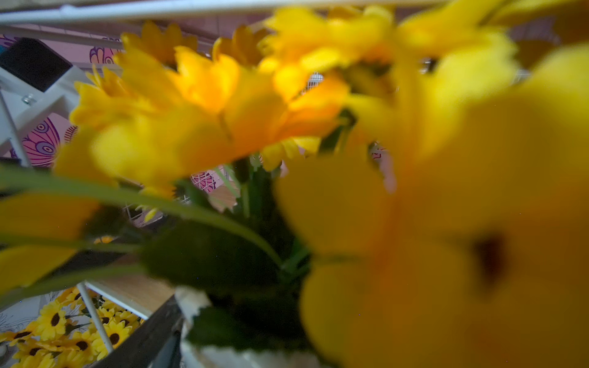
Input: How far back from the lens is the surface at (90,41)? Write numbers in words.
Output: Four inches
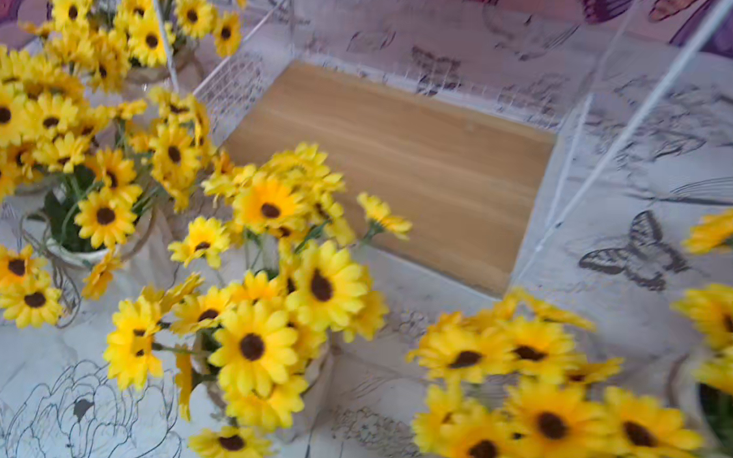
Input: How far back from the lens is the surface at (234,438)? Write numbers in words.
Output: Seven inches
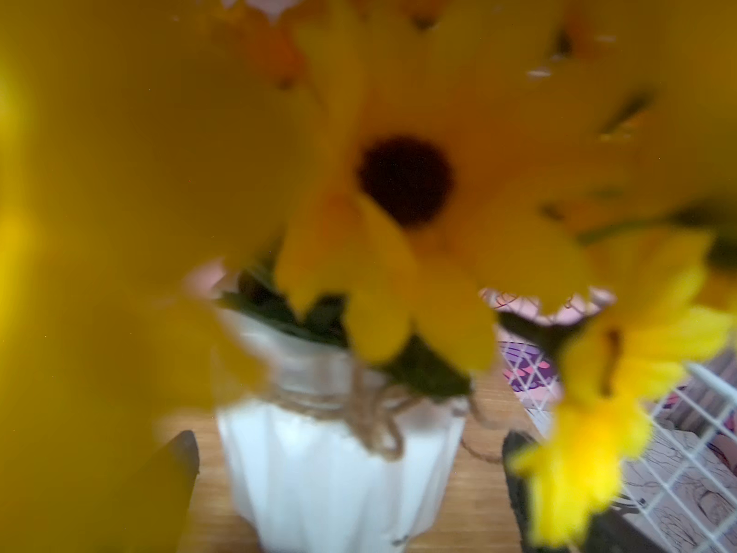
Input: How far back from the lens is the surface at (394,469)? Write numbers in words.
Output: Four inches
